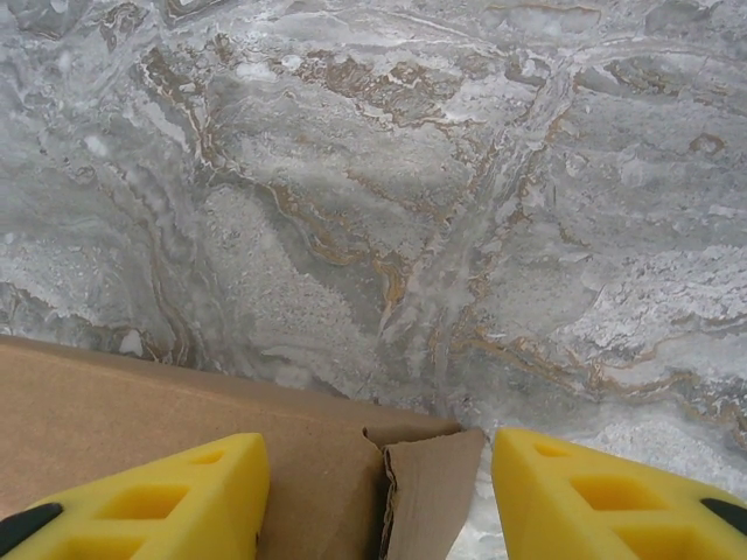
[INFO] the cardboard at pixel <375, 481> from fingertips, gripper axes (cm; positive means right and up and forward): [-0.1, -0.2, -0.6]
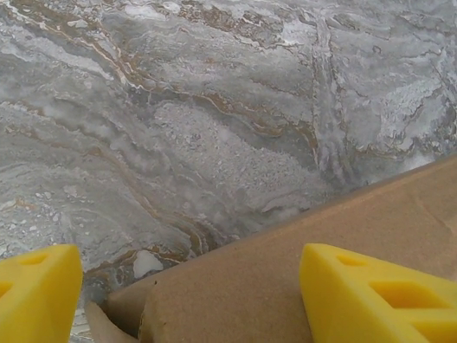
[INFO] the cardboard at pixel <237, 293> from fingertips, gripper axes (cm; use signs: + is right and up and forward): [1.4, -1.1, -0.1]
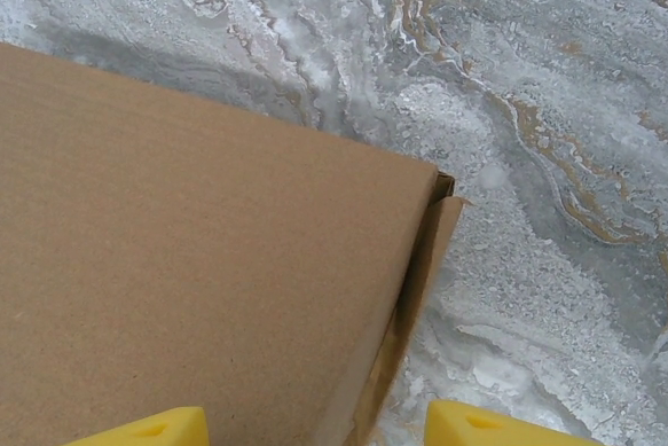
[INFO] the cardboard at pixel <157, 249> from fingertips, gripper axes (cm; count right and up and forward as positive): [-5.0, 1.2, 6.2]
